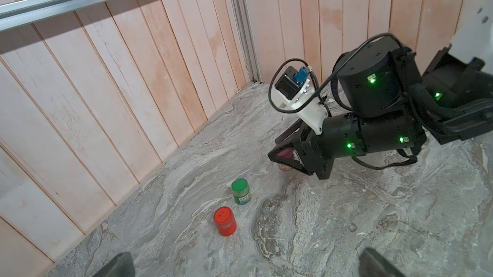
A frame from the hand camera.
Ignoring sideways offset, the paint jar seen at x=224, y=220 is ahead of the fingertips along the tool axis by 8.3 inches.
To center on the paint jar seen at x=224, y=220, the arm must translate left.
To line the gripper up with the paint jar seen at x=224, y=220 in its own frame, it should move 1.3 inches left and 8.2 inches down.
